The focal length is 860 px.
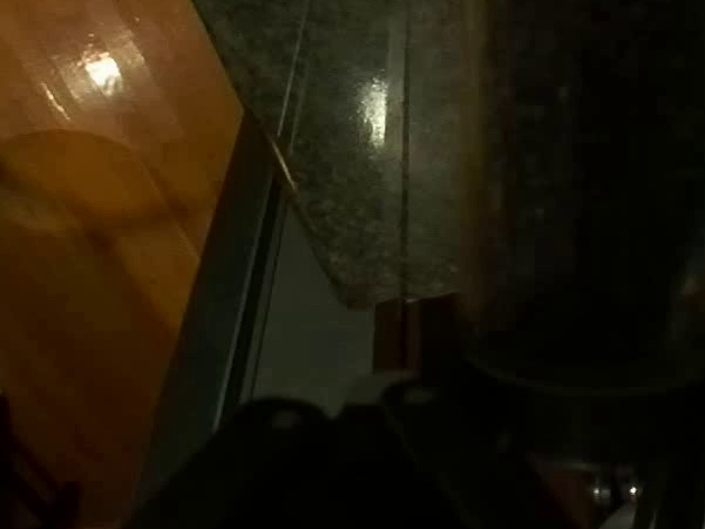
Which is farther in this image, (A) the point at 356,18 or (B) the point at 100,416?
(B) the point at 100,416

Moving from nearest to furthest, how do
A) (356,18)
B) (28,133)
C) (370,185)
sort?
(356,18), (370,185), (28,133)

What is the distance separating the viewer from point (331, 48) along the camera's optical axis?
47.5cm

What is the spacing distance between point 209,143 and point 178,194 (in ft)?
0.466

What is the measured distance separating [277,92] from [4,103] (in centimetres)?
126.0

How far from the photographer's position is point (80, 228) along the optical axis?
178.7 cm

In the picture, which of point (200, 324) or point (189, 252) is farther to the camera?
point (189, 252)

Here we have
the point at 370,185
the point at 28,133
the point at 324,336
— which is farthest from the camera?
the point at 28,133

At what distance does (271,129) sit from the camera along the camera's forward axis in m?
0.511

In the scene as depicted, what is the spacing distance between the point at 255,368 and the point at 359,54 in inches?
10.72

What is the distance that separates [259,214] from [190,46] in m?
0.786

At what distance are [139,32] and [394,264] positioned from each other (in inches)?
42.09

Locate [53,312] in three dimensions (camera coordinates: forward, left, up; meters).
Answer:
(1.947, 0.656, -0.106)

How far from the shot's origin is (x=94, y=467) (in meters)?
2.325

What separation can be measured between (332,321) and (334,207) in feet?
0.388

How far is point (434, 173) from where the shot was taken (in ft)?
1.721

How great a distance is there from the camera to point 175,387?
2.190 ft

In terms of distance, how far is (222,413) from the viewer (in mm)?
628

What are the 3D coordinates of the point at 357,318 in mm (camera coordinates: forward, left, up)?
(612, -4, -38)

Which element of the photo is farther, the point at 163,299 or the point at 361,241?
the point at 163,299

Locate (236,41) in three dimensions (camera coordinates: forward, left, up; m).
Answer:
(0.476, 0.063, 0.122)

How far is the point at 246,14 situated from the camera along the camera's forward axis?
0.466 metres

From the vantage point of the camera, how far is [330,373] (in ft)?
1.934
